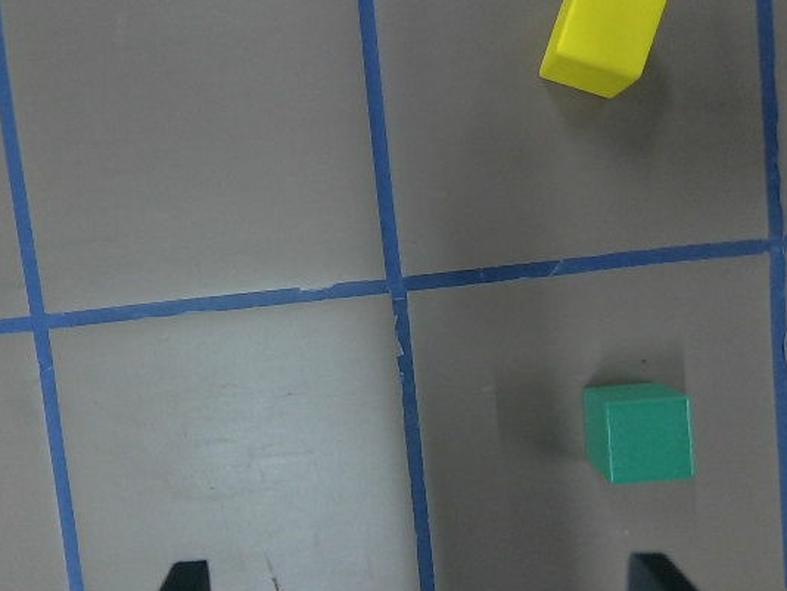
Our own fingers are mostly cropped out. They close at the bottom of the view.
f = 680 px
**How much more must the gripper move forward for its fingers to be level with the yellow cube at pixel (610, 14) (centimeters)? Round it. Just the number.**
24

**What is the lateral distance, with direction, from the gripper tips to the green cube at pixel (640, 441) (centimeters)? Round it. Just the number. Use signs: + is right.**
15

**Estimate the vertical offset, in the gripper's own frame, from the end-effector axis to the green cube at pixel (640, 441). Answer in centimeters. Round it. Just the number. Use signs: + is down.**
4

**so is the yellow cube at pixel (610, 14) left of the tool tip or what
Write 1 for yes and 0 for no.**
0

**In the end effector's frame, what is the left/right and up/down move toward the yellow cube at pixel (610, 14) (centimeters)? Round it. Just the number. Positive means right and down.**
(12, -20)

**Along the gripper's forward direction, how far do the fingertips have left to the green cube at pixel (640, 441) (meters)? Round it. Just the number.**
0.24

